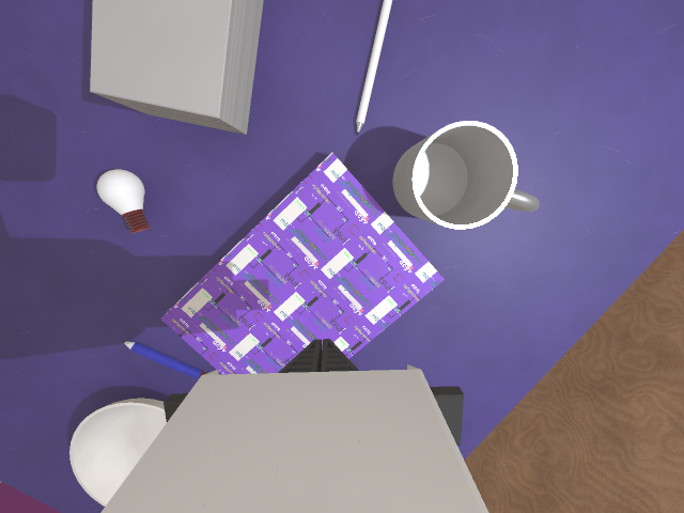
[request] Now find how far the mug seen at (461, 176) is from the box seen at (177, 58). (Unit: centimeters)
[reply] 23.4 cm
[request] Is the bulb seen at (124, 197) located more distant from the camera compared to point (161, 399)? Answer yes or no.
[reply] No
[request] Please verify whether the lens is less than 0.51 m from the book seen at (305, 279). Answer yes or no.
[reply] Yes
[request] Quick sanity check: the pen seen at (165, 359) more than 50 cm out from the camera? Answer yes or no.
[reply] No
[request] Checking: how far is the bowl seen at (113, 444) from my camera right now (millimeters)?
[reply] 330 mm
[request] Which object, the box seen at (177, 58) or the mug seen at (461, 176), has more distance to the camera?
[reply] The mug
